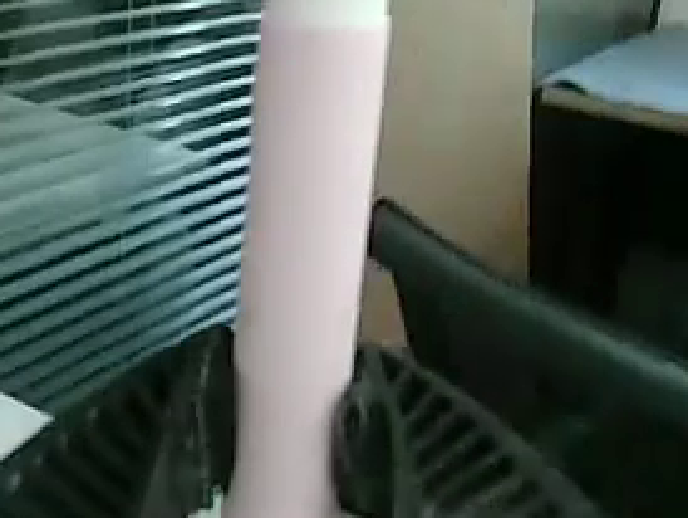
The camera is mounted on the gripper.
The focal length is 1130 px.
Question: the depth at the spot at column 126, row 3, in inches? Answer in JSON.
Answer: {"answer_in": 39.3}

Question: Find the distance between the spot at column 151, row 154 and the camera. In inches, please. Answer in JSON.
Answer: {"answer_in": 43.0}

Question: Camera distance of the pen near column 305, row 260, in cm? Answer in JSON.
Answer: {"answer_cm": 12.3}

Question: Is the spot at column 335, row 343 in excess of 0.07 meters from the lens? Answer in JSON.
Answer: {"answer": true}

